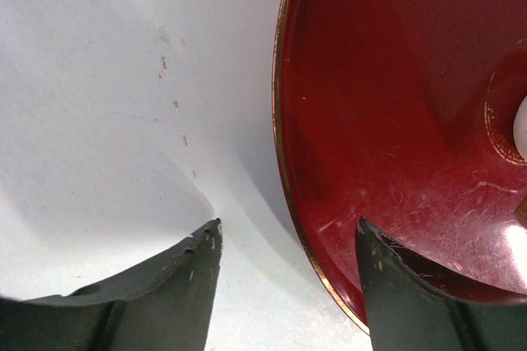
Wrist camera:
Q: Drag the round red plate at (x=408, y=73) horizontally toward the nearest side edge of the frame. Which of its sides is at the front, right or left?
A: right
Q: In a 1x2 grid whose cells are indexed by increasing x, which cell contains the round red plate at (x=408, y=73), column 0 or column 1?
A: column 1
